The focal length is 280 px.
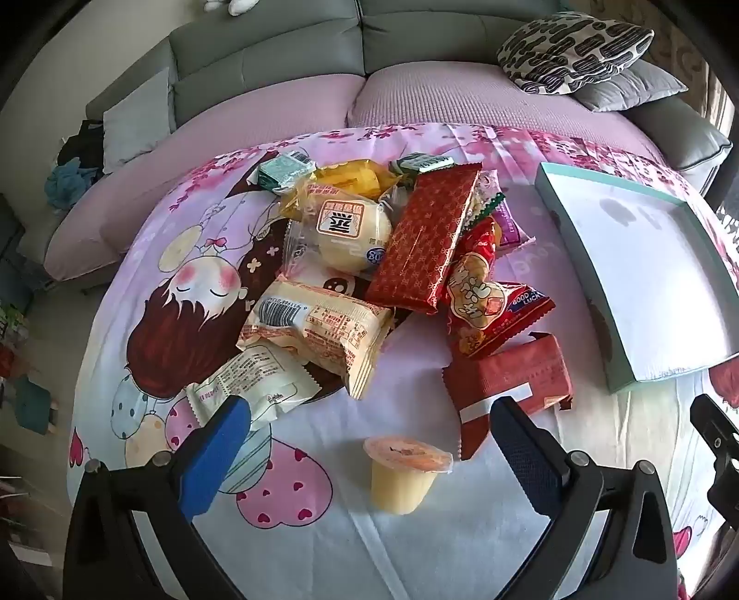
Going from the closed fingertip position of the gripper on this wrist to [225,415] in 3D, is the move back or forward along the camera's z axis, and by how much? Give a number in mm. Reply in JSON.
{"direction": "back", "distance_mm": 44}

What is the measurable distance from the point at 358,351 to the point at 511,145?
1.134 ft

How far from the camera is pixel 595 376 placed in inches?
5.95

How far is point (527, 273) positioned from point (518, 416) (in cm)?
15.0

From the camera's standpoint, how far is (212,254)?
0.823ft

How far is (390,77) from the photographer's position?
533 mm

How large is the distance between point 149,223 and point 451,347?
17.39 inches

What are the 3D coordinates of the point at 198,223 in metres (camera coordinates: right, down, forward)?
(-0.203, -0.112, 0.282)

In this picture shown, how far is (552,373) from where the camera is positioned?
139 millimetres

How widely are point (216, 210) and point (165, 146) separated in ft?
2.18

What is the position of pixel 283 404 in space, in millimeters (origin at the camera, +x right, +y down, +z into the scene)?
(-54, 55, 169)

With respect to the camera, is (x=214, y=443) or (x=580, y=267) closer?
(x=214, y=443)

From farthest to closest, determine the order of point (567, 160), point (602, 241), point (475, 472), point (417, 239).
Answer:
1. point (567, 160)
2. point (602, 241)
3. point (417, 239)
4. point (475, 472)

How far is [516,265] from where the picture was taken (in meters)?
0.20

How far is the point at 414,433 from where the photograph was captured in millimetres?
160

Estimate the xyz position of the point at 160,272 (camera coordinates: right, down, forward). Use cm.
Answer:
(-23.4, -5.1, 25.4)

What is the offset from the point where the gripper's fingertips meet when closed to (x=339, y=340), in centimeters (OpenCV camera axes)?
(-1.5, -2.2, 2.4)

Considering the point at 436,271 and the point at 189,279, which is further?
the point at 189,279

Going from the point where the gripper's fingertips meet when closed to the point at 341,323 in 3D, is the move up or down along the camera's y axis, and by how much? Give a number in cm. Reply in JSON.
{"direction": "up", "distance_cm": 3.1}

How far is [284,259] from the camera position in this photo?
0.704 feet

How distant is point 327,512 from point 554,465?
0.441 ft

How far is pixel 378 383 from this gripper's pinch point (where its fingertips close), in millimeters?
49

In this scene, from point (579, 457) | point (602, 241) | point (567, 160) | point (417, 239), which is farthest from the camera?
point (567, 160)

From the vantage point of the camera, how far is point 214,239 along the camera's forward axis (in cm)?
25.9

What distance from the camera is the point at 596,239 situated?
202mm

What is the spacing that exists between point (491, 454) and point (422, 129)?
40.0 cm

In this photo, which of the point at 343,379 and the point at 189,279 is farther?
the point at 189,279
